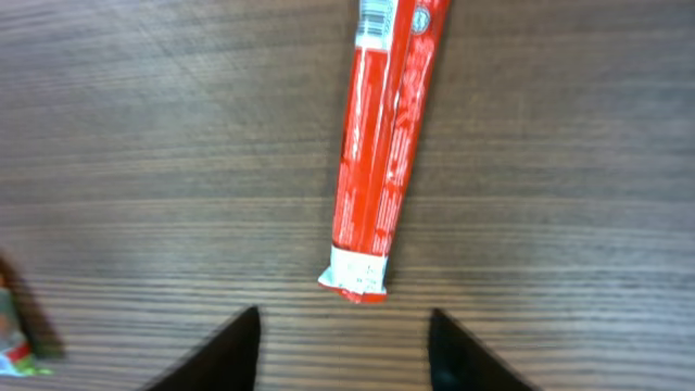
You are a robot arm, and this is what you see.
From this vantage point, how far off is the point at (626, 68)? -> About 0.129 metres.
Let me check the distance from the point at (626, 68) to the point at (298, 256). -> 0.156 metres or so.
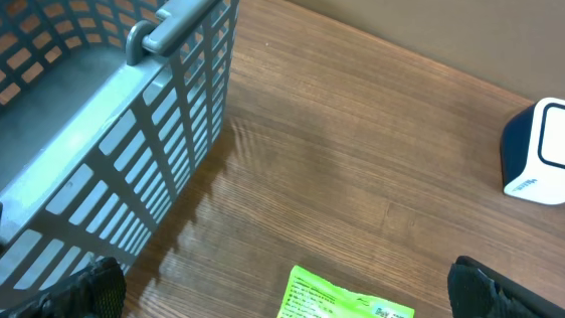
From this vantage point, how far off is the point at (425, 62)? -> About 0.549 metres.
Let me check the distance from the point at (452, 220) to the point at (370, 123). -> 0.175 metres or so.
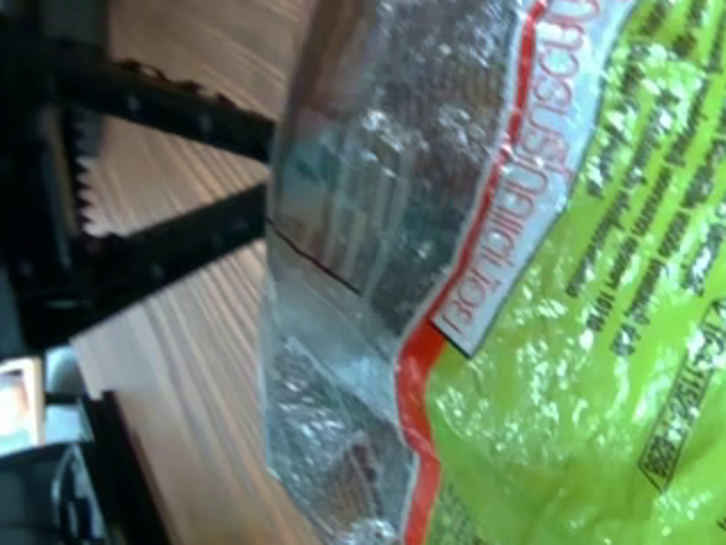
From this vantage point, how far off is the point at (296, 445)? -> About 0.150 metres.
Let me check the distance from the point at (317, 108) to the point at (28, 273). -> 0.067 metres or so.
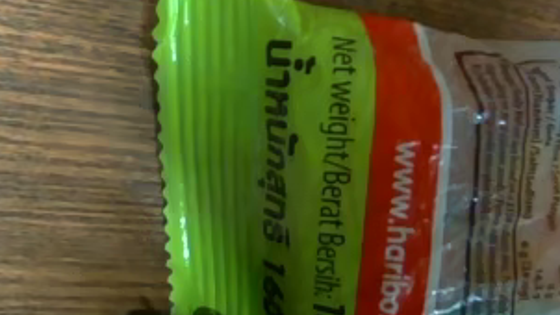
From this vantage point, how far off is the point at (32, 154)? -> About 0.080 metres.
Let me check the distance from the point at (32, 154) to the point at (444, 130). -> 0.056 metres or so.
